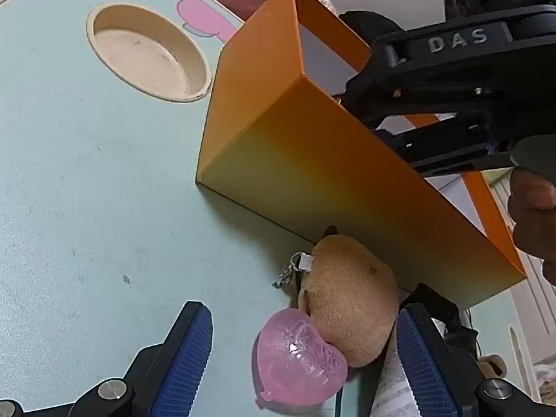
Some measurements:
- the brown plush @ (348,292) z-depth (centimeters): 16
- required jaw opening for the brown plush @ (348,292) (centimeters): 5
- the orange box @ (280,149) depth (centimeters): 16
